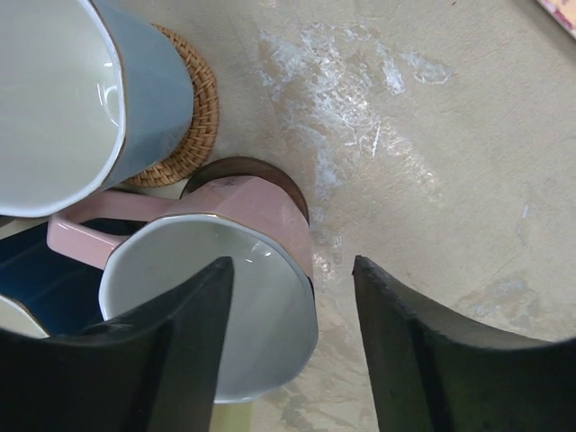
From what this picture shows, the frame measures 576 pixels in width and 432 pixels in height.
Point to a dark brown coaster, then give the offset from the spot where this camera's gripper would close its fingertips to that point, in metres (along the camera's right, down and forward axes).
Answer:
[261, 171], offset (-0.020, -0.050, 0.079)

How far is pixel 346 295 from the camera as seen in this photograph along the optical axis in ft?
0.862

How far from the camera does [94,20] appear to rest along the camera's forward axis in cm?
10.0

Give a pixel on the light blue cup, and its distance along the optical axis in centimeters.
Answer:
(81, 99), 17.3 centimeters

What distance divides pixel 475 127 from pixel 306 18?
124 millimetres

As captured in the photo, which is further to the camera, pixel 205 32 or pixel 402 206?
pixel 402 206

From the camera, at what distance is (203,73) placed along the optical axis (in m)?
0.211

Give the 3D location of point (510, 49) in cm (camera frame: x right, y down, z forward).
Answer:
(12.8, -10.2, 20.7)

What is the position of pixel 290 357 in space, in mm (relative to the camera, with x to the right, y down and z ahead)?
(-2, 57, 148)

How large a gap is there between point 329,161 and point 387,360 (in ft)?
0.511

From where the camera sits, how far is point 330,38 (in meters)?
0.208

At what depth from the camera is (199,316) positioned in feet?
0.323

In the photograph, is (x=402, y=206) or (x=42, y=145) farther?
(x=402, y=206)

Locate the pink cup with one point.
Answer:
(243, 270)

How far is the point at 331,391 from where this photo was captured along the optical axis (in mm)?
292

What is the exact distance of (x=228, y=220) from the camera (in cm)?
10.9

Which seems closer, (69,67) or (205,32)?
(69,67)

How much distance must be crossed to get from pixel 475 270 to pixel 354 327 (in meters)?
0.098

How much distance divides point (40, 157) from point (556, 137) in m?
0.283

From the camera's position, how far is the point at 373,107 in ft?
0.721

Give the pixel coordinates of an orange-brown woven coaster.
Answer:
(196,119)
